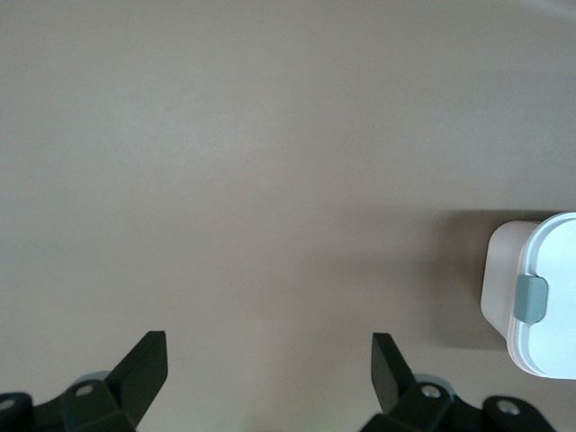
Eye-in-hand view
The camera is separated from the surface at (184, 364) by 26.4 in.
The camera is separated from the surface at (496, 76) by 22.8 in.
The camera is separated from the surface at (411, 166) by 23.9 in.
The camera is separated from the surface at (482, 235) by 24.5 in.
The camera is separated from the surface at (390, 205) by 24.3 in.
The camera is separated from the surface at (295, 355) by 26.1 in.
